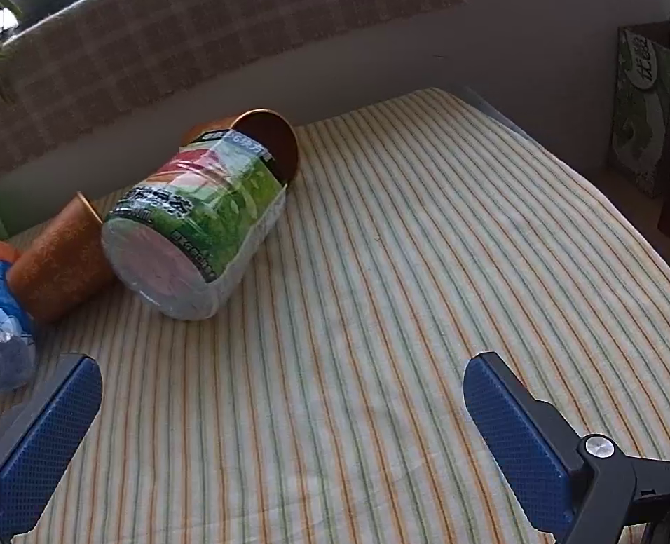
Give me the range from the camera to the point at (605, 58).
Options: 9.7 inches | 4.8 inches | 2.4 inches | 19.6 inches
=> 19.6 inches
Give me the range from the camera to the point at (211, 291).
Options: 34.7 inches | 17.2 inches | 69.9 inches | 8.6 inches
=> 8.6 inches
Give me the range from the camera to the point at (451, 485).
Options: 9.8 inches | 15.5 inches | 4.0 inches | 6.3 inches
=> 6.3 inches
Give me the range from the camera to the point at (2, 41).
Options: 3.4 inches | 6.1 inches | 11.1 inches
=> 11.1 inches
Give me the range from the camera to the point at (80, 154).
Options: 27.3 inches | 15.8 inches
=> 15.8 inches
